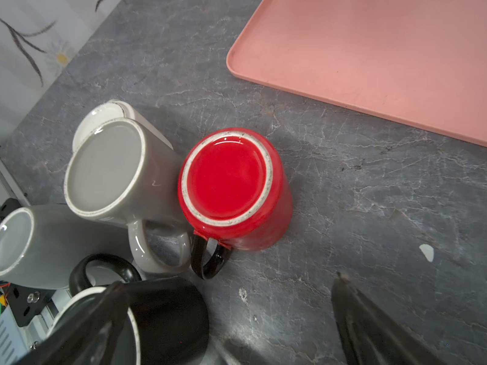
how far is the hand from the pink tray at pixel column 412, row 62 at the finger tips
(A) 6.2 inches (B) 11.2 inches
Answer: B
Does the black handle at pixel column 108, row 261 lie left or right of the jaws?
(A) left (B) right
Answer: A
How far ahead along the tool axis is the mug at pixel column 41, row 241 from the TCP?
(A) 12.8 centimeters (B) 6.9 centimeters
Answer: B
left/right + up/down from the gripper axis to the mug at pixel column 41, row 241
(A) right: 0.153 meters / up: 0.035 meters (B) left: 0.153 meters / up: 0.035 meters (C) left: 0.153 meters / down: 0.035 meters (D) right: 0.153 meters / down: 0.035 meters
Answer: C
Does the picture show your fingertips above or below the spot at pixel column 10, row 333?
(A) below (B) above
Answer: B
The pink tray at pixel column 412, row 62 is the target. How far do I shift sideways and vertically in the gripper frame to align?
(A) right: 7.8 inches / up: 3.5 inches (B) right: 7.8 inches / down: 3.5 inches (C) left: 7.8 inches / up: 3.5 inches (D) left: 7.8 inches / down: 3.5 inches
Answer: A
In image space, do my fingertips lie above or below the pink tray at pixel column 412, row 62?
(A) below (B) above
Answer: A
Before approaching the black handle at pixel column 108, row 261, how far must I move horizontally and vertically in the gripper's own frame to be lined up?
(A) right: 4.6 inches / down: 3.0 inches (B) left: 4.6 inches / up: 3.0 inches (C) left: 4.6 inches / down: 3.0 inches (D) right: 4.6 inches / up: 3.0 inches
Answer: C
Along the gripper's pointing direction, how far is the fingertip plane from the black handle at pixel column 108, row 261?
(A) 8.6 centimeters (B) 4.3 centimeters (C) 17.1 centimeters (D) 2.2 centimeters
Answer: A
